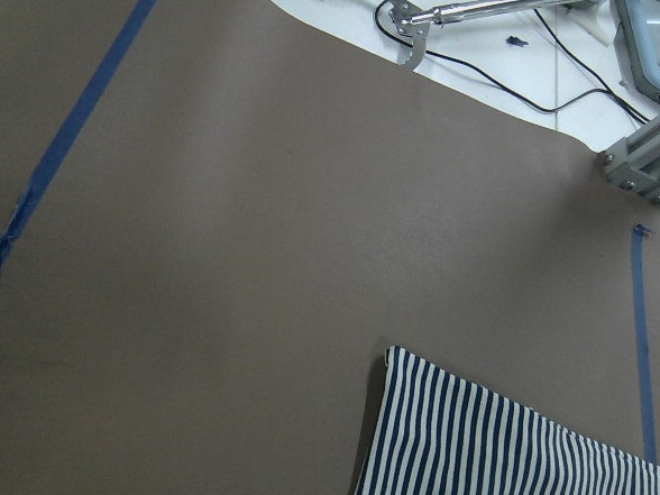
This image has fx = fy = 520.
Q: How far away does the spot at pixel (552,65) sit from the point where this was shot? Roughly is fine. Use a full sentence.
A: Looking through the camera, the spot at pixel (552,65) is about 65cm away.
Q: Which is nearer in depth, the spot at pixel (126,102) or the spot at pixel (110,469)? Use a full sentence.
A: Of the spot at pixel (126,102) and the spot at pixel (110,469), the shallower in depth is the spot at pixel (110,469).
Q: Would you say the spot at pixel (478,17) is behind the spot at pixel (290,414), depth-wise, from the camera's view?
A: Yes
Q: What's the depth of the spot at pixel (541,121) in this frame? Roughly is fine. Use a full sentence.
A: In camera coordinates, the spot at pixel (541,121) has a depth of 60cm.
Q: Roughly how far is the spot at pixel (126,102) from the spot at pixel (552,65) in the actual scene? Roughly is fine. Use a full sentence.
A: In the real scene, the spot at pixel (126,102) and the spot at pixel (552,65) are separated by 54cm, point to point.
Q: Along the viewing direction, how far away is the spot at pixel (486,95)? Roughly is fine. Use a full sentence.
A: Along the camera's viewing axis, the spot at pixel (486,95) is 59cm out.
